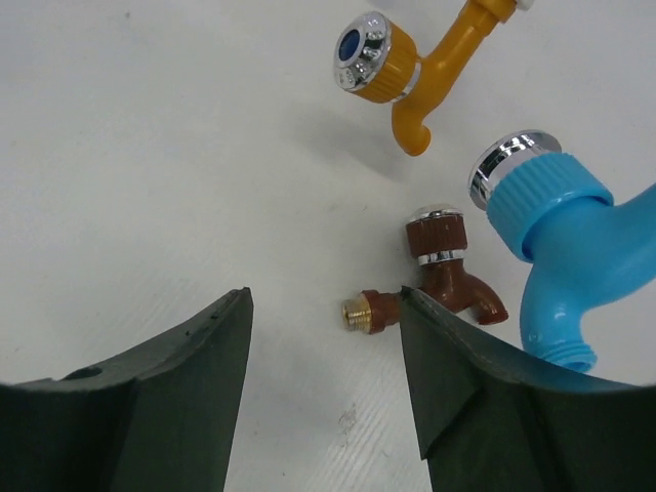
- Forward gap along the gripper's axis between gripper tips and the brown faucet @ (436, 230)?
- Estimated 8.8 centimeters.
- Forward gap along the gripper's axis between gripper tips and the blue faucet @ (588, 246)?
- Estimated 1.7 centimeters.
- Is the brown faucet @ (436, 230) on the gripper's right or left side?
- From what I can see, right.
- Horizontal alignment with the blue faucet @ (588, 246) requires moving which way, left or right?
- That's right.
